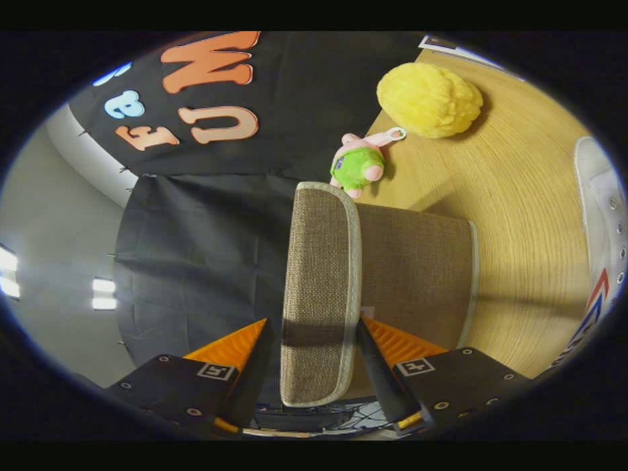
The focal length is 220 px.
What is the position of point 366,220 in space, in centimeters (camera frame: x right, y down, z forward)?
(4.1, -1.4, 17.0)

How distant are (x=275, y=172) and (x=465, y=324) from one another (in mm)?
1083

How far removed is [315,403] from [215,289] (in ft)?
3.009

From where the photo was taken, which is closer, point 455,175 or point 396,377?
point 396,377

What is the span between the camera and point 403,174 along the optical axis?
37.9 centimetres

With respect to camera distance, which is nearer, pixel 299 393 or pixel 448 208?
pixel 299 393

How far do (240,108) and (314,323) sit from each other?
0.829 meters

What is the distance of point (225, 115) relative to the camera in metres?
0.661

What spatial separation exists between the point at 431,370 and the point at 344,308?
2.88 inches

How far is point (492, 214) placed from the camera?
0.173m

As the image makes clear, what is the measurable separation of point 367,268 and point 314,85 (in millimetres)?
709

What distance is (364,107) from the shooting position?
0.637 meters

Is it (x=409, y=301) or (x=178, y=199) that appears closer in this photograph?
(x=409, y=301)

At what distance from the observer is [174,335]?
0.786 meters

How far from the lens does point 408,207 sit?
1.150 feet

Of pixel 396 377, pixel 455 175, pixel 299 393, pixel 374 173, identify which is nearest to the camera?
pixel 396 377

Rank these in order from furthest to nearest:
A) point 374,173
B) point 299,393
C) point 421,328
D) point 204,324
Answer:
point 204,324, point 374,173, point 421,328, point 299,393

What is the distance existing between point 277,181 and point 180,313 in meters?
0.875

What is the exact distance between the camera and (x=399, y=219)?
0.176 m

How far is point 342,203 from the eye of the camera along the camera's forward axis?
14.7cm

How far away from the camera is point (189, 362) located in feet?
0.222

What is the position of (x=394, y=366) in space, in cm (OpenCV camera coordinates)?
(3.4, 6.3, 7.2)

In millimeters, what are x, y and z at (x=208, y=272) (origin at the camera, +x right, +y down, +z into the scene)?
(-479, 190, 907)
